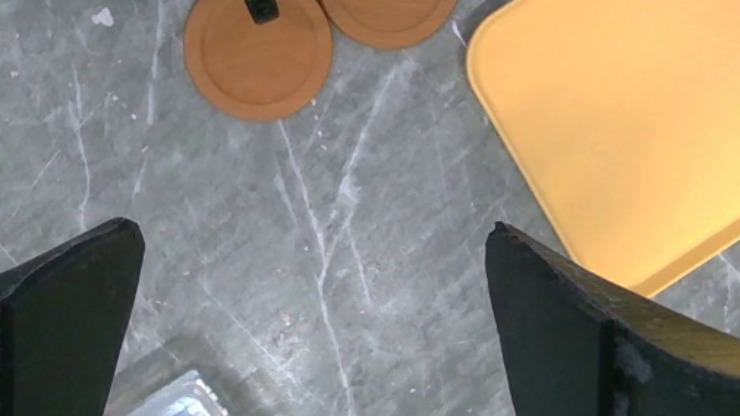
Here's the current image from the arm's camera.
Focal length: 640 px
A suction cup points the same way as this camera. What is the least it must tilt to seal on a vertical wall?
75 degrees
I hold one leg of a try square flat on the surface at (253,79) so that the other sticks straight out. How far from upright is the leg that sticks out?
1 degree
